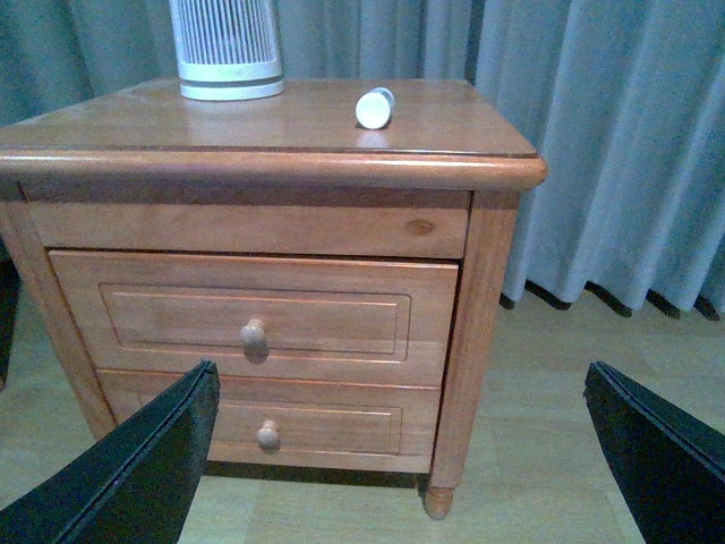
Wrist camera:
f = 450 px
(1) The drawer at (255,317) - right of the hand or not?
Solution: no
(2) Along the line the hand is pointing, how far ahead of the fingertips does the drawer lie?
Solution: 27.7 cm
(3) whats the distance to the bottle from the gripper fingers
Solution: 32.2 cm
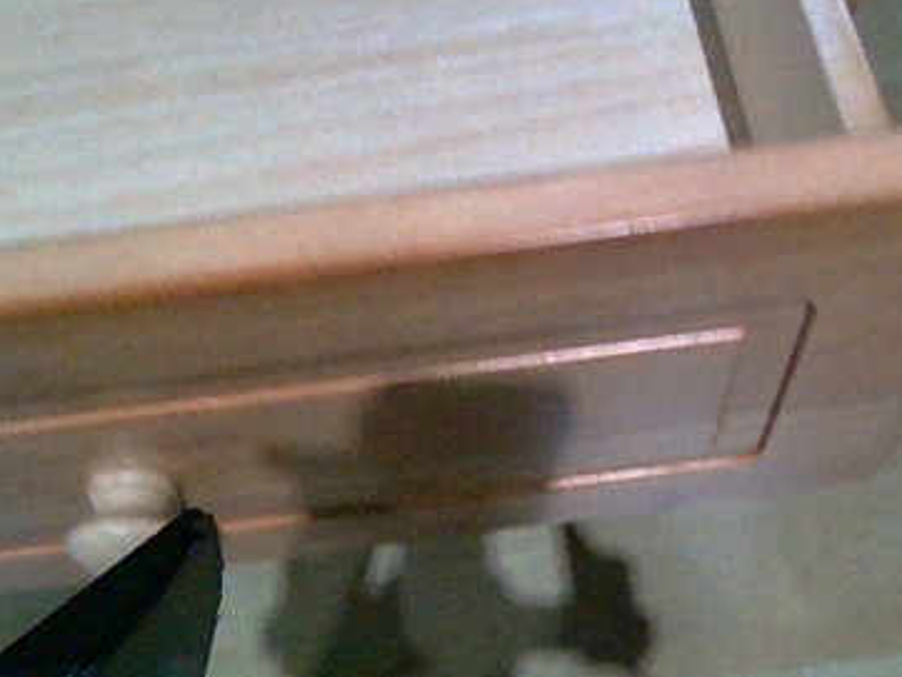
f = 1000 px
(4) The open drawer at (391,256) - right of the hand or not?
Solution: no
(5) Along the line the hand is pointing, how far ahead of the fingertips does the open drawer at (391,256) lie?
Solution: 6.8 cm
